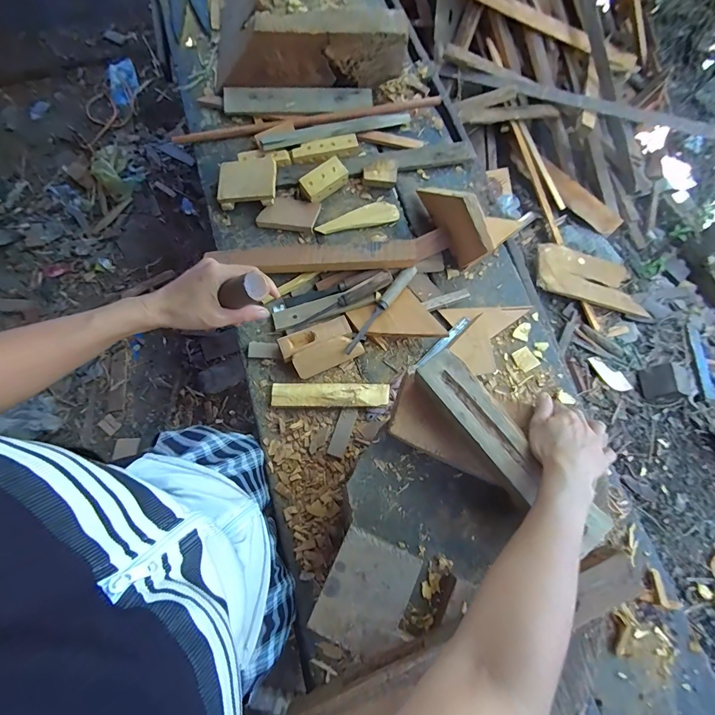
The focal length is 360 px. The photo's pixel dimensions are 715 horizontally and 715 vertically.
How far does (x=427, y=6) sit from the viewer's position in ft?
5.036

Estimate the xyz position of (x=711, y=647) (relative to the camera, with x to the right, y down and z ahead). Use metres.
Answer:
(1.122, 0.918, 1.154)

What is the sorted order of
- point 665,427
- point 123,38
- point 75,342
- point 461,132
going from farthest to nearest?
point 123,38, point 665,427, point 461,132, point 75,342

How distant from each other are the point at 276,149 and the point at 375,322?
1.611 feet

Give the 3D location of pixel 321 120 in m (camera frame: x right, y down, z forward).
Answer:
(-0.088, -0.586, 0.900)

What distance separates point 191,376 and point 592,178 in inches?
71.68

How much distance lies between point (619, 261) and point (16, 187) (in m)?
2.522

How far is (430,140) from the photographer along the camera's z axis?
0.928 metres

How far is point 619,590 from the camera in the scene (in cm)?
41.2

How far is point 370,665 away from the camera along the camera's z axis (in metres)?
0.435

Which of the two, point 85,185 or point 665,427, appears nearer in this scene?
point 665,427

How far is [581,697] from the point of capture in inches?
17.96

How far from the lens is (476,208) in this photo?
71.7 cm

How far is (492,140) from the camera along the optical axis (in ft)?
4.978

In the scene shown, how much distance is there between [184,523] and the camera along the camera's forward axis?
257mm

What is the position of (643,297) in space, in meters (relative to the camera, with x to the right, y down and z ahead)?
(1.127, -0.238, 1.439)

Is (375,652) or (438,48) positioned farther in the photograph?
(438,48)

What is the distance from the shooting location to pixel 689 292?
4.704 feet

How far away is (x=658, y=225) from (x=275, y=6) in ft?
5.199

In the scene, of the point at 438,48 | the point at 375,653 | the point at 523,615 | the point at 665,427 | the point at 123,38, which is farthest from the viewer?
the point at 123,38

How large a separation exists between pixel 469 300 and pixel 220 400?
37.34 inches

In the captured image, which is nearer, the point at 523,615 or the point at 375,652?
the point at 523,615

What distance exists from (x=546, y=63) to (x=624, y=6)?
24.22 inches
